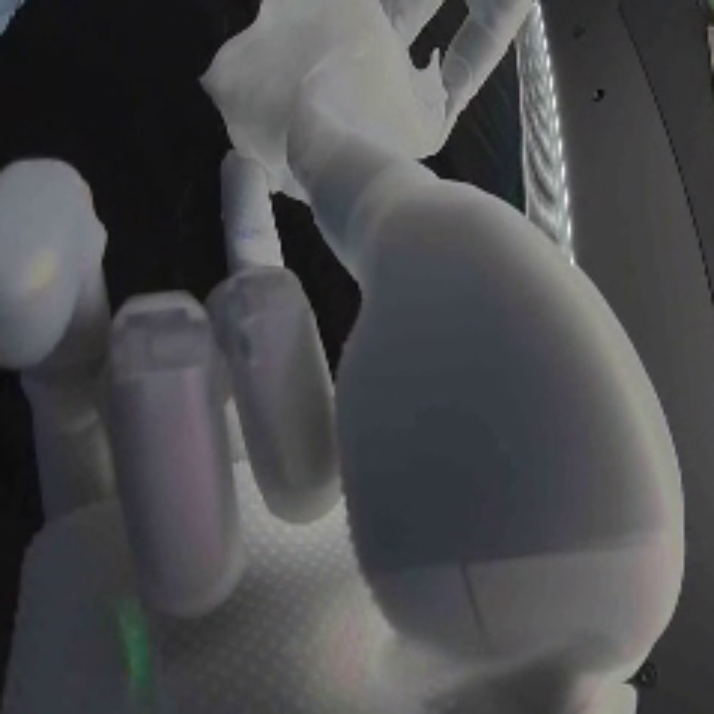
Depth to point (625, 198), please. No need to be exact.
about 5 feet
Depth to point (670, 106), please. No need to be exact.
about 4 feet
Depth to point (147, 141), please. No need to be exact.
about 2 feet
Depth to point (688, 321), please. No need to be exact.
about 4 feet
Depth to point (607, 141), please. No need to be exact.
about 5 feet
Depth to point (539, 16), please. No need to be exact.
about 7 feet
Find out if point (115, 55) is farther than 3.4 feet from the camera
no
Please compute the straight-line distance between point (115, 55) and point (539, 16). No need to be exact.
about 9 feet
